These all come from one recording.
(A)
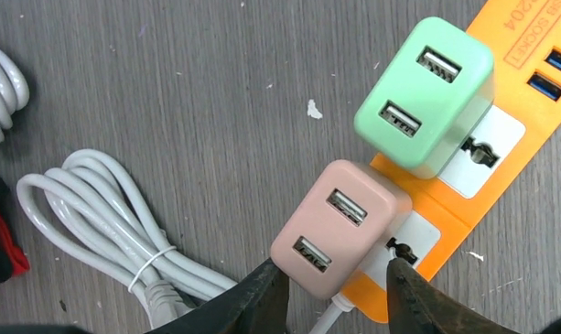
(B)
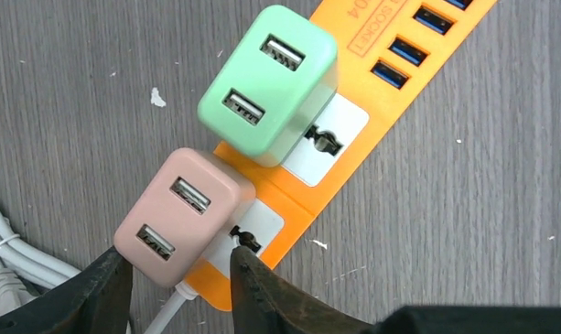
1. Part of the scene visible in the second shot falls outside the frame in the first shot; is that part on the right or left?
right
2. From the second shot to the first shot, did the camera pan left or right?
left
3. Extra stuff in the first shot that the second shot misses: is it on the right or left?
left
